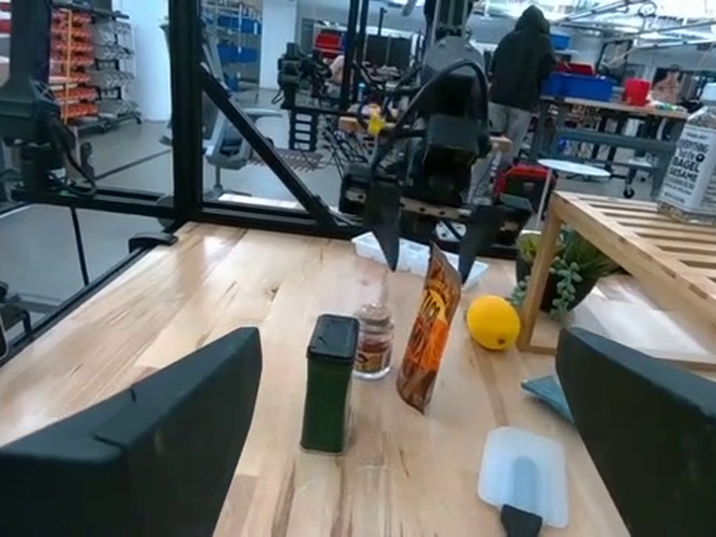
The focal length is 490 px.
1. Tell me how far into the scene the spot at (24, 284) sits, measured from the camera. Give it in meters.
2.088 meters
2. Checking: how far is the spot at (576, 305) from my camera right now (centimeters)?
59.7 centimeters
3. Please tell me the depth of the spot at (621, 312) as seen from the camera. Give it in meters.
0.618 meters
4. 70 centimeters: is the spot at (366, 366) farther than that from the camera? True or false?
False
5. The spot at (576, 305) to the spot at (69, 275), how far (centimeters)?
227.6 centimeters
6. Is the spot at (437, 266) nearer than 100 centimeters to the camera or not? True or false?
True
